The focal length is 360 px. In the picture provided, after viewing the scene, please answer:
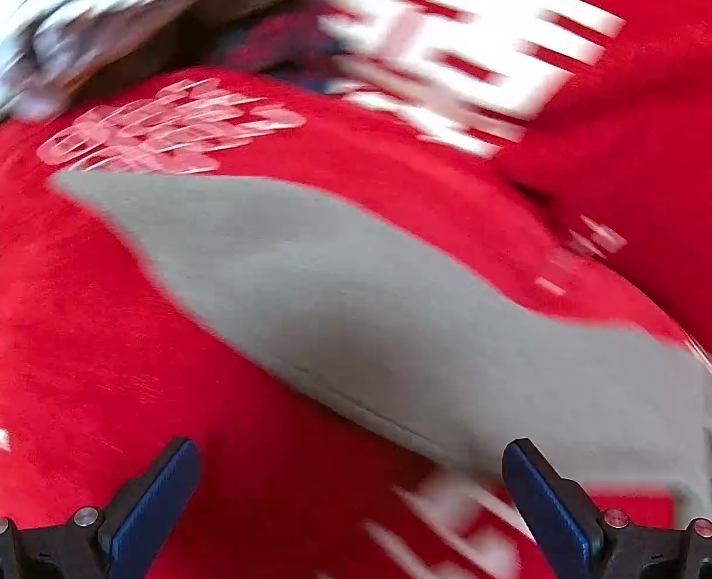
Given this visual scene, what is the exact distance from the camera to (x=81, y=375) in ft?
0.370

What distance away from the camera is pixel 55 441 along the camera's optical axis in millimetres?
94

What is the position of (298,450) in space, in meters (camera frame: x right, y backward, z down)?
(-0.021, -0.124, 0.059)

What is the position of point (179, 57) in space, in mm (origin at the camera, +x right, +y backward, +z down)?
(-208, -337, -291)

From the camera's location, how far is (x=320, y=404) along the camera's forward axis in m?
0.138

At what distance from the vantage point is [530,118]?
31.2 centimetres

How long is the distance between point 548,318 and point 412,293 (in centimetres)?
10.2

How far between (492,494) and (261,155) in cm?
24.0

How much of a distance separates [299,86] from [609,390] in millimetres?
376

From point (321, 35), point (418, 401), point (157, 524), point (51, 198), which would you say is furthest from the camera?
point (321, 35)

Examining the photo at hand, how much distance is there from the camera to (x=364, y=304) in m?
0.166

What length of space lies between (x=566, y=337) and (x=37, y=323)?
0.941 ft

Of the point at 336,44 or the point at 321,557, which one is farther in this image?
the point at 336,44

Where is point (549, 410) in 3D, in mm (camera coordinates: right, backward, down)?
(97, -155, 58)

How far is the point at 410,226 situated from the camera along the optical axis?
8.79 inches

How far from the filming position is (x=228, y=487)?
10.8cm

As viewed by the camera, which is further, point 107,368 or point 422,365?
point 422,365

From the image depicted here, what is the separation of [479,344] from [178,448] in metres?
0.143

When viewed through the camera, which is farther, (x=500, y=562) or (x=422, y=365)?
(x=422, y=365)

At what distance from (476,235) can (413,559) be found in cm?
21.0

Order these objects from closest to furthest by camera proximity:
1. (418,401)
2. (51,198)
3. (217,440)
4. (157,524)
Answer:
(157,524) → (217,440) → (418,401) → (51,198)

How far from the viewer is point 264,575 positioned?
0.092m

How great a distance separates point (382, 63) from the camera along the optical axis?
14.78 inches
